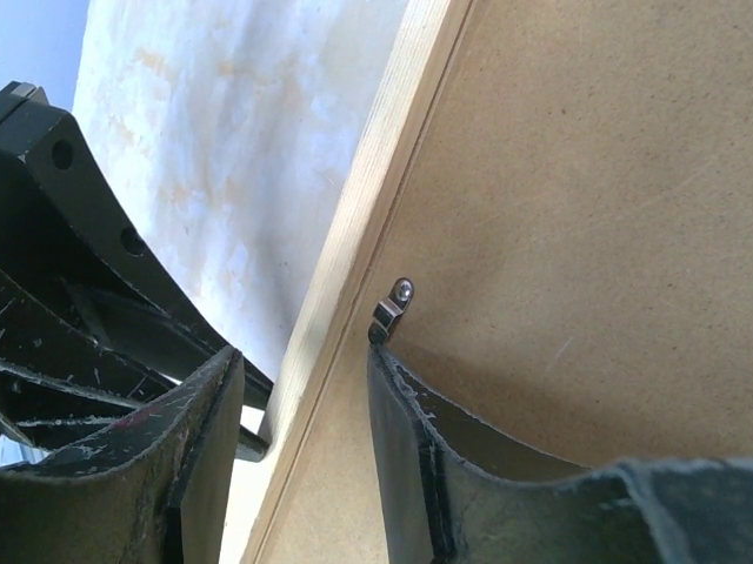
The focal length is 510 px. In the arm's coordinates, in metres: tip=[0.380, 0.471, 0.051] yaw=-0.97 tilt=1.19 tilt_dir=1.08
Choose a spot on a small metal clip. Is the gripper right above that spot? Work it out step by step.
Small metal clip: at (390, 310)
Going straight down, the gripper lands at: (352, 354)
Gap right in the image ≈ 0.018 m
Gap up in the image ≈ 0.013 m
Image right, in the arm's axes = (cos(yaw), sin(yaw)) = (cos(-0.97), sin(-0.97)) = (0.565, -0.825)
Image up, in the arm's axes = (-sin(yaw), cos(yaw)) = (0.825, 0.565)
Move = gap right × image right + gap up × image up = 0.018 × (0.565, -0.825) + 0.013 × (0.825, 0.565) = (0.021, -0.008) m
Target = tip + move = (0.380, 0.471) + (0.021, -0.008) = (0.401, 0.463) m
Distance to move = √(0.021² + (-0.008)²) = 0.022 m
Lined up (within 0.02 m)? 0.022 ≥ 0.02, so no
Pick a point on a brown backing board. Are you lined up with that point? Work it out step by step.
Brown backing board: at (600, 235)
Going straight down, the gripper lands at: (352, 354)
Gap right in the image ≈ 0.076 m
Gap up in the image ≈ 0.027 m
Image right, in the arm's axes = (cos(yaw), sin(yaw)) = (cos(-0.97), sin(-0.97)) = (0.565, -0.825)
Image up, in the arm's axes = (-sin(yaw), cos(yaw)) = (0.825, 0.565)
Move = gap right × image right + gap up × image up = 0.076 × (0.565, -0.825) + 0.027 × (0.825, 0.565) = (0.065, -0.047) m
Target = tip + move = (0.380, 0.471) + (0.065, -0.047) = (0.445, 0.424) m
Distance to move = √(0.065² + (-0.047)²) = 0.080 m
Lined up (within 0.02 m)? 0.080 ≥ 0.02, so no
